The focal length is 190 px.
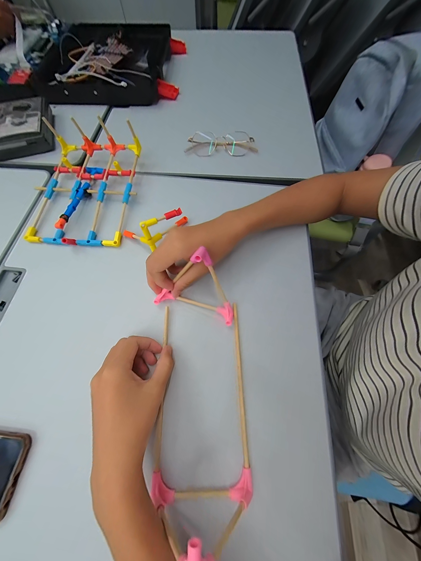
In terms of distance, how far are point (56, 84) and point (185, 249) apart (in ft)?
1.986

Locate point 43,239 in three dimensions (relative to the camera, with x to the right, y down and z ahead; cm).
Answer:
(-27.7, -6.7, 30.9)

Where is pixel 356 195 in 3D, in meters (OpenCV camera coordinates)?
(0.216, -0.126, 0.277)

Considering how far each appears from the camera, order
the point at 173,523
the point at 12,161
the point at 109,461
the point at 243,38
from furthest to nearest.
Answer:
the point at 243,38
the point at 12,161
the point at 173,523
the point at 109,461

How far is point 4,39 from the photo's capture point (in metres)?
0.499

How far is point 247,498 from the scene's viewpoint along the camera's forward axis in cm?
19.1

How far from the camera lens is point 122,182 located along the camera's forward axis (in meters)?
0.373

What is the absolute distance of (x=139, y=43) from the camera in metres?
0.557

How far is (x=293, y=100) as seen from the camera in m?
0.515

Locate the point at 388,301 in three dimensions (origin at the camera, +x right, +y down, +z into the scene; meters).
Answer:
(0.231, 0.027, 0.243)

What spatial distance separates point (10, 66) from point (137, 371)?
80.6cm

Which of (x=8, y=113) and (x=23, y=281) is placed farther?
(x=8, y=113)

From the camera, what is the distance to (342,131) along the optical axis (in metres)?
0.521

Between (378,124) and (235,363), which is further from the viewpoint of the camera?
(378,124)

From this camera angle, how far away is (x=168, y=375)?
21.1cm

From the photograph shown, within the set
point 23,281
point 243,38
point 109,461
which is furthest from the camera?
point 243,38

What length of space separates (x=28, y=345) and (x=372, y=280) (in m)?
1.377

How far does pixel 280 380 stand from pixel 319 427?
0.203 feet

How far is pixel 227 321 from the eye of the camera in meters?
0.251

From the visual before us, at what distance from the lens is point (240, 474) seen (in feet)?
0.666

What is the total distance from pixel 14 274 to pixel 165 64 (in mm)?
704

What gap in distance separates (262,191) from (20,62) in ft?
2.221

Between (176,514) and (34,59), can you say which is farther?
(34,59)
